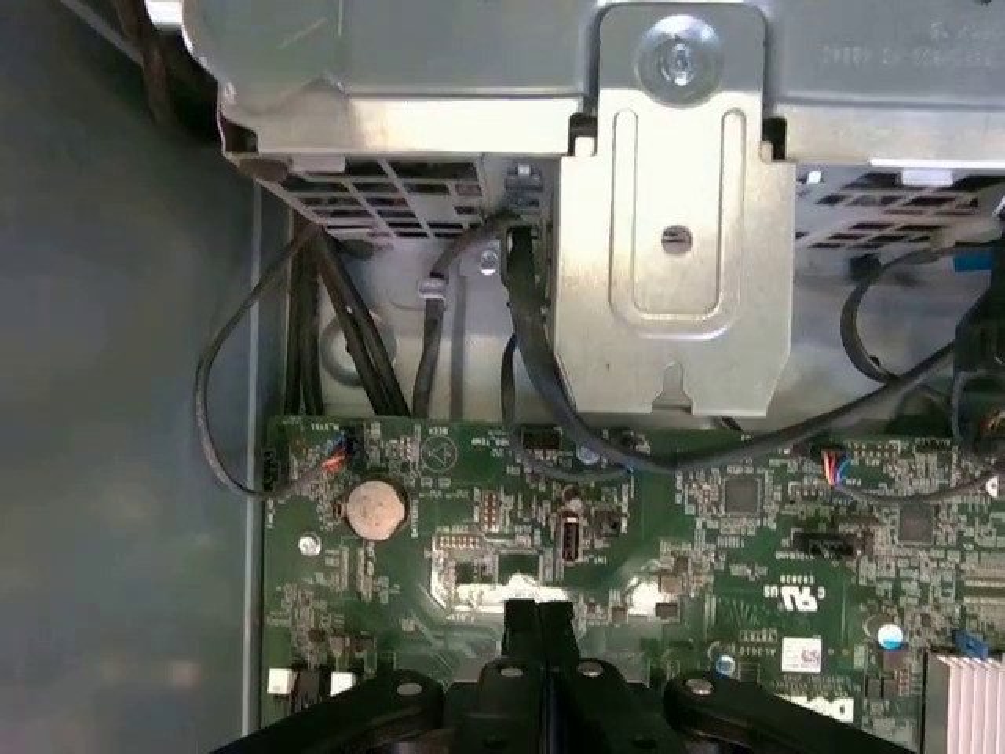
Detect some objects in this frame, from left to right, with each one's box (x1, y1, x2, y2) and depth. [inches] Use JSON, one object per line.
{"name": "black cable", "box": [111, 0, 220, 145], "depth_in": 5.5}
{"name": "green circuit board", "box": [262, 418, 1005, 751], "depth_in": 8.4}
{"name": "black cable", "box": [283, 254, 308, 415], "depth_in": 8.9}
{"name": "black cable", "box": [295, 254, 325, 416], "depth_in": 8.9}
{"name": "black cable", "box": [311, 239, 394, 415], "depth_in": 8.7}
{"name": "black cable", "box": [319, 236, 410, 416], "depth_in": 8.5}
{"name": "black cable", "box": [413, 214, 513, 418], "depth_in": 8.9}
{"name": "black cable", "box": [501, 336, 627, 484], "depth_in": 8.2}
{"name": "black cable", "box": [507, 229, 953, 474], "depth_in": 5.5}
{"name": "silver metal bracket", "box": [553, 3, 795, 416], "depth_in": 5.0}
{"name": "black cable", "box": [834, 473, 997, 506], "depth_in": 8.0}
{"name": "black cable", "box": [840, 247, 974, 413], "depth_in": 7.6}
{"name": "black cable", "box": [950, 371, 996, 471], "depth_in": 7.8}

